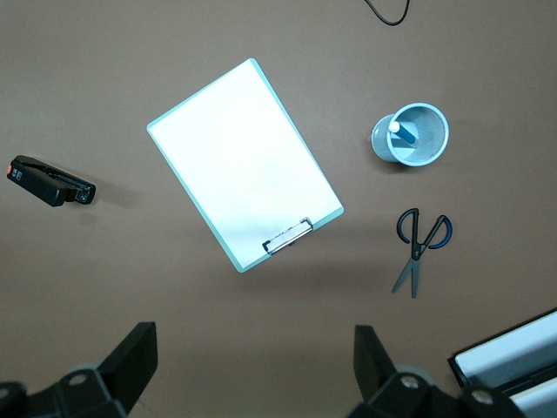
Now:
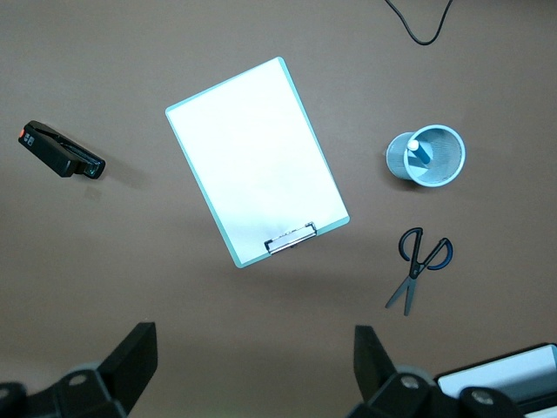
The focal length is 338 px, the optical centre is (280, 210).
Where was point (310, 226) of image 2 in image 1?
[305, 222]
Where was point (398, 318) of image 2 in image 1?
[406, 301]
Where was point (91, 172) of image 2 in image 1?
[83, 198]
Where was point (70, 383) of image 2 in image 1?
on the gripper
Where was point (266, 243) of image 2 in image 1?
[264, 244]
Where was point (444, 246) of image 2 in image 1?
[442, 224]
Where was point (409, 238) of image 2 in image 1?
[406, 220]
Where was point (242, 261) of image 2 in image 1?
[243, 265]
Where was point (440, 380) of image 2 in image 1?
[457, 357]
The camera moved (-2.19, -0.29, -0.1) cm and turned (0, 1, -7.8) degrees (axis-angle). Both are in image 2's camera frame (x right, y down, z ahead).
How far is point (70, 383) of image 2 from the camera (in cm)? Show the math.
In image 1: it moves with the camera, so can't triangulate
Depth by eye ≈ 10.3 cm
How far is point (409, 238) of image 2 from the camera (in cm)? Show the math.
In image 1: (406, 220)
Lens distortion: small
With the camera's turn undone = (406, 220) rotated by (0, -1, 7.8) degrees = (397, 236)
Parallax in x = 397 - 409 = -12 px
Pixels from centre = 397 - 280 = 117 px
Depth = (focal length × move right - pixels from centre × move ahead) / parallax = (338 × (-2.19) - 117 × (-0.1)) / (-12) = (-740.22 - (-11.7)) / (-12) = -728.52 / (-12) = 60.7 cm
